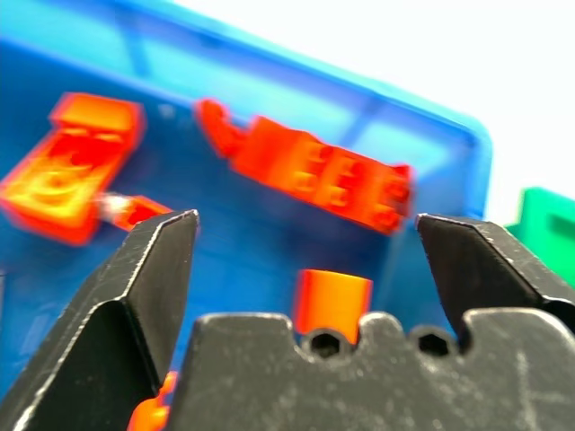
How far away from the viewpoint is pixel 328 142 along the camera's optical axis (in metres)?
0.204

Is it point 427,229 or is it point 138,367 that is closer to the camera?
point 138,367

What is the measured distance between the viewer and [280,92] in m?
0.176

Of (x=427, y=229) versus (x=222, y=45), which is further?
(x=222, y=45)

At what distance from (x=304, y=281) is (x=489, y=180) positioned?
9.9cm

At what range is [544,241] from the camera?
16.3cm

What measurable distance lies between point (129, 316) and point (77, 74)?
18.7 cm

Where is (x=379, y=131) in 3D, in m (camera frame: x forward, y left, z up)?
(0.183, -0.050, 0.043)

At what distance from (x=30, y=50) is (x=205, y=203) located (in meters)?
0.128

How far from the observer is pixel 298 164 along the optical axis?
179 millimetres

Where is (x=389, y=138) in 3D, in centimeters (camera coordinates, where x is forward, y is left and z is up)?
(18.6, -5.6, 4.0)

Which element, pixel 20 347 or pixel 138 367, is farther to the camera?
pixel 20 347

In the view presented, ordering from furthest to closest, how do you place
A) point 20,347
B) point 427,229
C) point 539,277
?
point 20,347, point 427,229, point 539,277

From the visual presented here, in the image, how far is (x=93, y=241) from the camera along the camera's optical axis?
173 mm

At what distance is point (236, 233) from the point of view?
0.631ft

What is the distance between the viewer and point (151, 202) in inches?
7.20

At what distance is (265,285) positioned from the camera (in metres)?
0.188

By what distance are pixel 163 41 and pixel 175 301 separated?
0.134 metres

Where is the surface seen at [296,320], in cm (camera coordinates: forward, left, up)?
(18.1, -0.7, -5.4)

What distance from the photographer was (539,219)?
6.52 inches

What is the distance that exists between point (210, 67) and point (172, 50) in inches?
0.76

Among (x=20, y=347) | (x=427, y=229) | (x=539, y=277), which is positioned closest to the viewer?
(x=539, y=277)

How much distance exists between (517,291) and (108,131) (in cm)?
17.5
